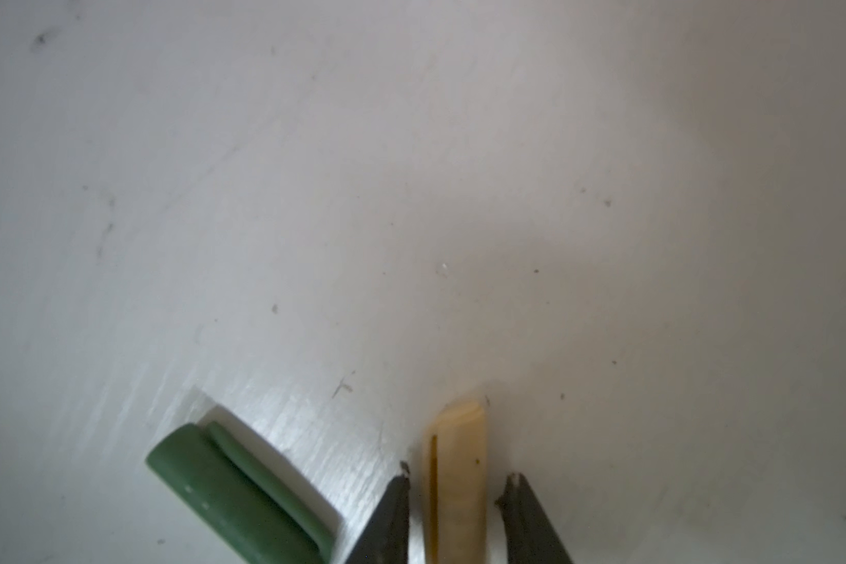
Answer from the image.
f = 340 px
If paper is unrolled rightward across the image from beyond both, which of the beige cap at <462, 453> or the green cap at <240, 512> vanishes under it first? the green cap
If a tool must reach the beige cap at <462, 453> from the side not facing the green cap at <240, 512>, is that left or right, from the camera's view? right
